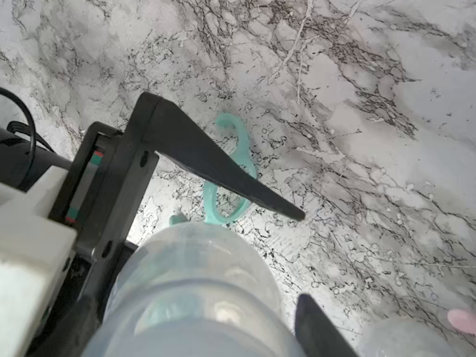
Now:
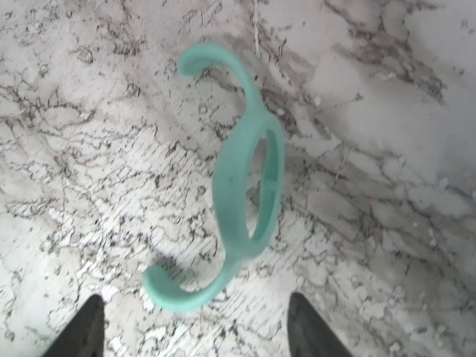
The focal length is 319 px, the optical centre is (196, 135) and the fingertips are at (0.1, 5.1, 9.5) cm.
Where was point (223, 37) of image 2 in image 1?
[279, 92]
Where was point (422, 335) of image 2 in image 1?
[387, 276]
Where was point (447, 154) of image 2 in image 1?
[414, 170]
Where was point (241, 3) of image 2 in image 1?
[291, 73]
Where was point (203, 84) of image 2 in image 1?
[265, 117]
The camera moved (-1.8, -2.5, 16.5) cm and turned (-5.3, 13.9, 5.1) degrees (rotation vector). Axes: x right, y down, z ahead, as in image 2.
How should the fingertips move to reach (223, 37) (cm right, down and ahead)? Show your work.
Same point in image 1: (279, 92)
Lens distortion: small
With the camera's turn undone = (279, 92) rotated by (5.3, -13.9, -5.1) degrees = (195, 59)
Disparity in x = 195 - 223 = -28 px
Pixels from centre = 195 - 196 = -1 px
Depth = (focal length · move right - pixels from centre · move ahead) / disparity = (319 · (-1.8) - (-1) · 16.5) / (-28) = (-574.2 - (-16.5)) / (-28) = -557.7 / (-28) = 19.9 cm
Right of the camera ≈ 1.7 cm
Down from the camera ≈ -5.7 cm
Offset = (right, down, depth) - fingertips = (1.7, -5.7, 19.9) - (0.1, 5.1, 9.5) = (1.6, -10.8, 10.4) cm
Would the fingertips close on that exact spot? no
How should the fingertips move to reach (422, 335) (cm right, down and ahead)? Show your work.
Same point in image 1: (387, 276)
Lens distortion: small
With the camera's turn undone = (387, 276) rotated by (5.3, -13.9, -5.1) degrees = (298, 218)
Disparity in x = 298 - 422 = -124 px
Pixels from centre = 298 - 196 = 102 px
Depth = (focal length · move right - pixels from centre · move ahead) / disparity = (319 · (-1.8) - 102 · 16.5) / (-124) = (-574.2 - 1683) / (-124) = -2257.2 / (-124) = 18.2 cm
Right of the camera ≈ 13.0 cm
Down from the camera ≈ 10.8 cm
Offset = (right, down, depth) - fingertips = (13.0, 10.8, 18.2) - (0.1, 5.1, 9.5) = (12.9, 5.7, 8.7) cm
Would the fingertips close on that exact spot? no
